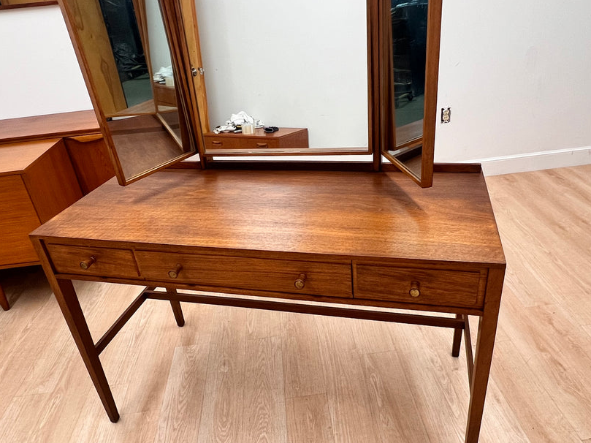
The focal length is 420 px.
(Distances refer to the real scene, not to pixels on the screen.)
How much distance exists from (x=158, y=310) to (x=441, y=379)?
51.4 inches

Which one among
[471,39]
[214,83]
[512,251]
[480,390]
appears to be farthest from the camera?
[471,39]

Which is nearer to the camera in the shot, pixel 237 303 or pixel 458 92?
pixel 237 303

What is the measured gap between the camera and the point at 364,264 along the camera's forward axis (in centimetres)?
95

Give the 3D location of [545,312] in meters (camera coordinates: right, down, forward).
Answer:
(1.07, 0.39, 1.79)

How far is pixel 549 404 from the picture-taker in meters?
1.40

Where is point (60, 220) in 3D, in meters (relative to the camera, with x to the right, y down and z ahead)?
(-0.66, 0.00, 1.22)

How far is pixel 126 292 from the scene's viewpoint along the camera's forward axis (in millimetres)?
2212

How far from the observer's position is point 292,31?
4.31 feet

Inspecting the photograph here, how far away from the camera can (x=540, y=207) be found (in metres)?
2.58

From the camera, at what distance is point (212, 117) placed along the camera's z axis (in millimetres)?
1413

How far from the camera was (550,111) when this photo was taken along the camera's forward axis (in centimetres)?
292

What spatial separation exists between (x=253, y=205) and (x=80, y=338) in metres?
0.68

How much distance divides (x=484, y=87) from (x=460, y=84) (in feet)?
0.55

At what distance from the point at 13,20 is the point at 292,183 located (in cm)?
202

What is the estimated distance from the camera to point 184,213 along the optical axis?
1191mm

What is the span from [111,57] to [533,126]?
285 cm

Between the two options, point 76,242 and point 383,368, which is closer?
point 76,242

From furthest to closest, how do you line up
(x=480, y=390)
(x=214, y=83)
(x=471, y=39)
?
1. (x=471, y=39)
2. (x=214, y=83)
3. (x=480, y=390)

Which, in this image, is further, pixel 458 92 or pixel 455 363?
pixel 458 92

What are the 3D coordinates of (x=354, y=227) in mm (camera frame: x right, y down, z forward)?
(146, 15, 1036)

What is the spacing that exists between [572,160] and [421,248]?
9.36ft

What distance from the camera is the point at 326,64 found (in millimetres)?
1331
